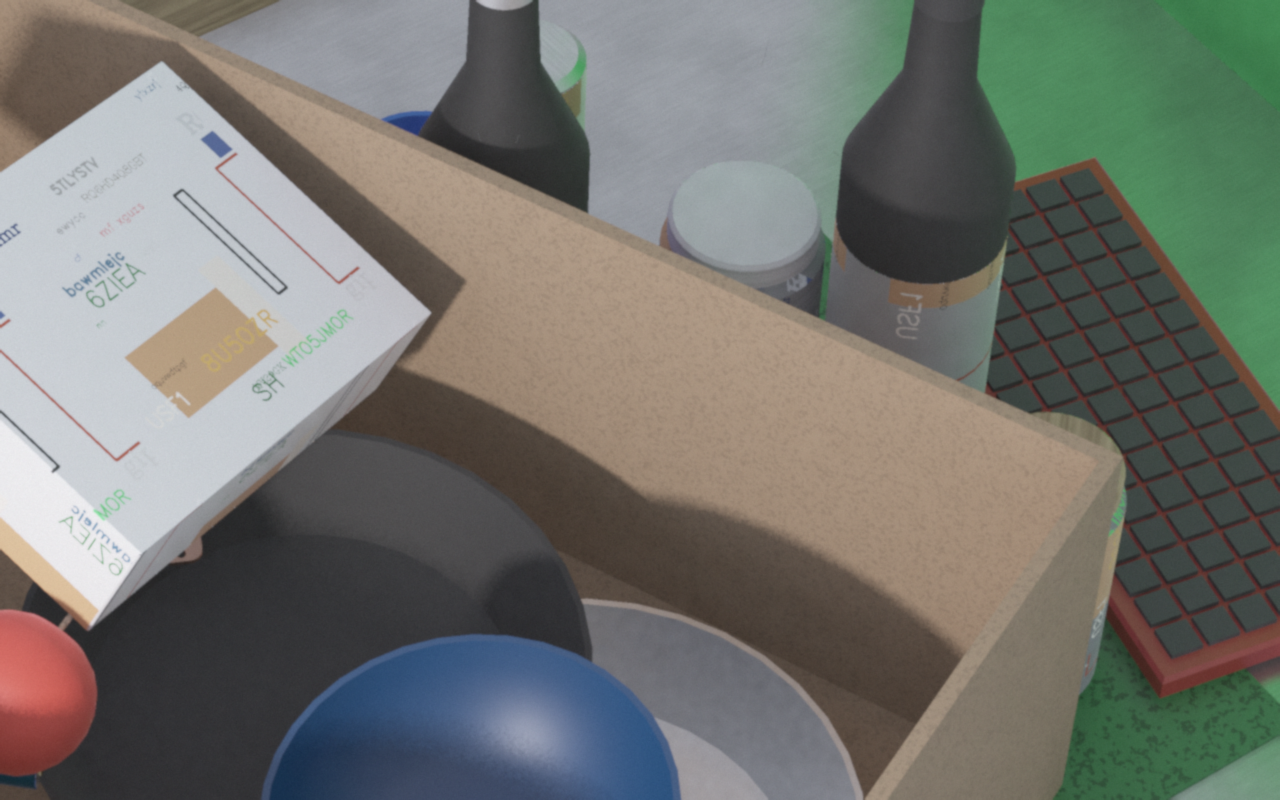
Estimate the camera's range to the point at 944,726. 5.0ft
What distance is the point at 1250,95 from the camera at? 6.8ft
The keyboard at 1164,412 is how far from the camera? 6.2ft
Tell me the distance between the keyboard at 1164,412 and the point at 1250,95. 0.8ft
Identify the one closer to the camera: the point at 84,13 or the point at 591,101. The point at 84,13
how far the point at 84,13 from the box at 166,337 0.6ft
